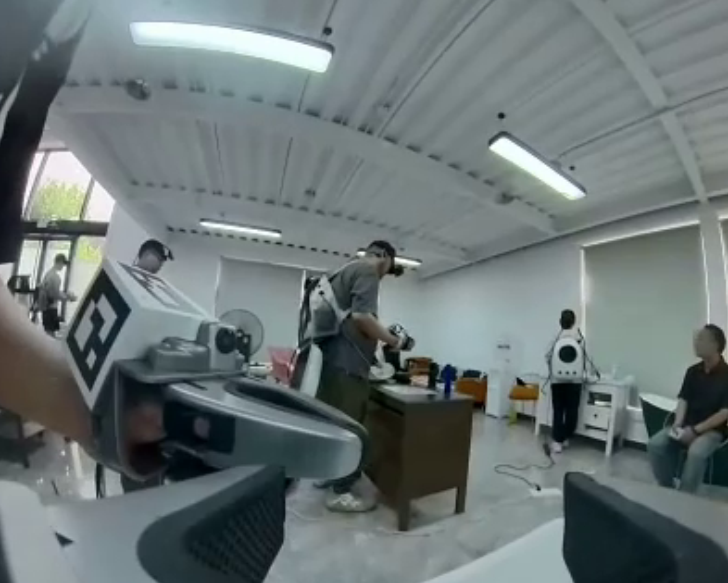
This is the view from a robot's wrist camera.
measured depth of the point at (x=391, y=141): 2.81 m
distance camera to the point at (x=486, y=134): 2.43 m
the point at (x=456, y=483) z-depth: 1.45 m
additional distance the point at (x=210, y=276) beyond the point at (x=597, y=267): 2.47 m
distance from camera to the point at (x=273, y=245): 5.98 m
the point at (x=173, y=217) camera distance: 4.99 m
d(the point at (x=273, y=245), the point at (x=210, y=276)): 1.44 m
